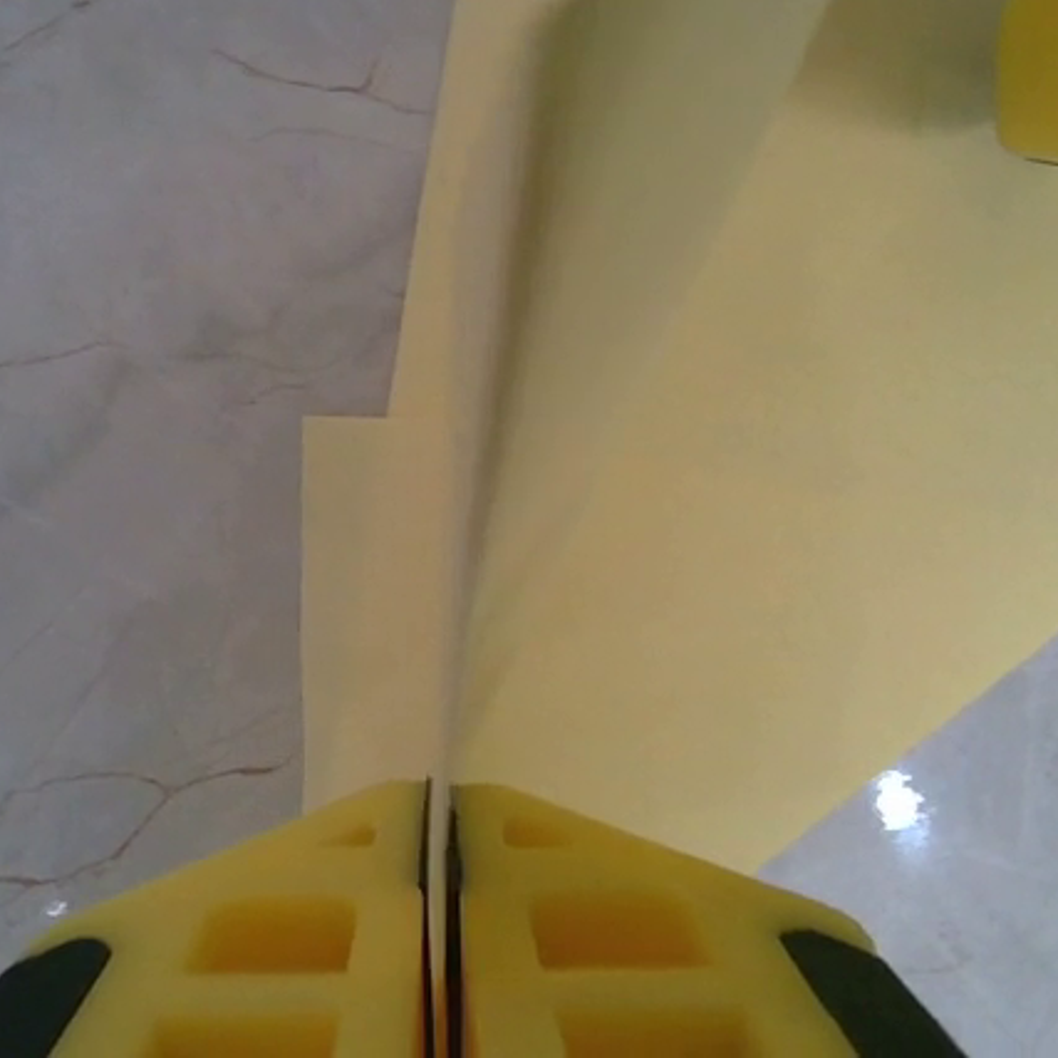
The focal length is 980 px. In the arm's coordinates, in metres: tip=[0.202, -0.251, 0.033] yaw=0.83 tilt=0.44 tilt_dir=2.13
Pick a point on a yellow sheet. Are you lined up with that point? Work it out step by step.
Yellow sheet: at (851, 400)
Going straight down, the gripper lands at: (417, 766)
Error right in the image: about 0.051 m
Error up in the image: about 0.042 m
Image right, in the arm's axes = (cos(yaw), sin(yaw)) = (cos(0.83), sin(0.83)) = (0.675, 0.738)
Image up, in the arm's axes = (-sin(yaw), cos(yaw)) = (-0.738, 0.675)
Move = error right * image right + error up * image up = 0.051 * (0.675, 0.738) + 0.042 * (-0.738, 0.675) = (0.003, 0.066) m
Target = tip + move = (0.202, -0.251) + (0.003, 0.066) = (0.205, -0.185) m
Distance to move = sqrt(0.003^2 + 0.066^2) = 0.066 m
Lined up (within 0.02 m)? 0.066 >= 0.02, so no
